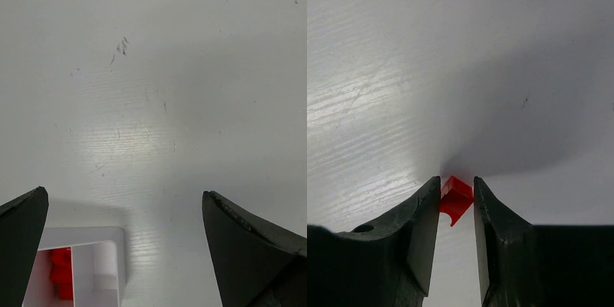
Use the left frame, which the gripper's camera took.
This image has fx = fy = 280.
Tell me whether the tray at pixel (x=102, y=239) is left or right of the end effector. Left
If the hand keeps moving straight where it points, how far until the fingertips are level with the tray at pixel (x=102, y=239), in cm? 6.3 centimetres
